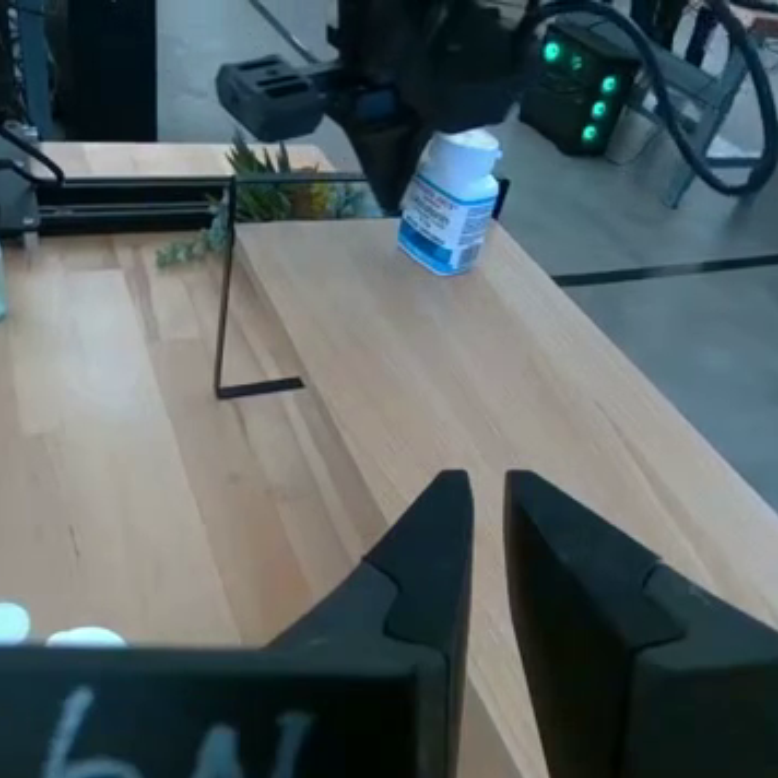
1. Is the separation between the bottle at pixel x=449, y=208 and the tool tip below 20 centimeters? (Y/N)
N
